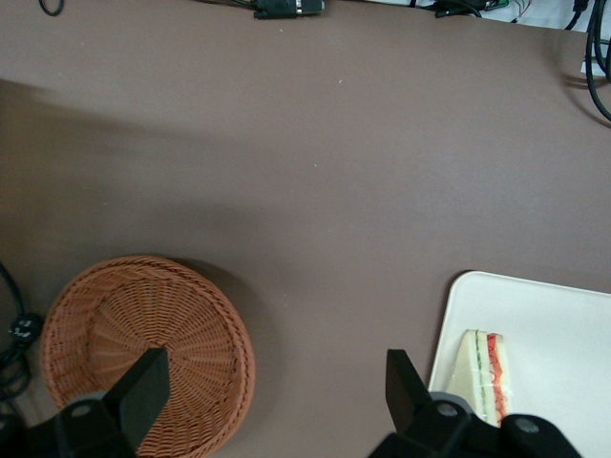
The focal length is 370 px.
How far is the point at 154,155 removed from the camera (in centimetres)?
50.8

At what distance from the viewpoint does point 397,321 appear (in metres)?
0.509

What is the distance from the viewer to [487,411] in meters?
0.436

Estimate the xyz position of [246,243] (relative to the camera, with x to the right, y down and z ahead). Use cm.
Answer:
(-8.5, 1.3, 51.2)

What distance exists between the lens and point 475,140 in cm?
47.7

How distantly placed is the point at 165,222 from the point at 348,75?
0.318 meters

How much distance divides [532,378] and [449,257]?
205mm

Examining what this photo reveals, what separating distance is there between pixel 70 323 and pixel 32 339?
81 millimetres

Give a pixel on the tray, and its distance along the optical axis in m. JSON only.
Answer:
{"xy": [554, 323], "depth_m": 0.494}

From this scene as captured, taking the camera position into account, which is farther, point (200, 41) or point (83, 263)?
point (83, 263)

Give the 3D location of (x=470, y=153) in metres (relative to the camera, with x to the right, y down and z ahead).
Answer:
(0.210, -0.105, 0.479)

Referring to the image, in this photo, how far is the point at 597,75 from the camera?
0.459 metres

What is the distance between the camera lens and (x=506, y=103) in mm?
469

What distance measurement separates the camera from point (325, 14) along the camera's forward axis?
18.67 inches

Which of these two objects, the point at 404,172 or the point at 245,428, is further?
the point at 245,428

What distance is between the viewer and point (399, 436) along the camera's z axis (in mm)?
87

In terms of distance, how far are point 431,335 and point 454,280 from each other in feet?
0.274
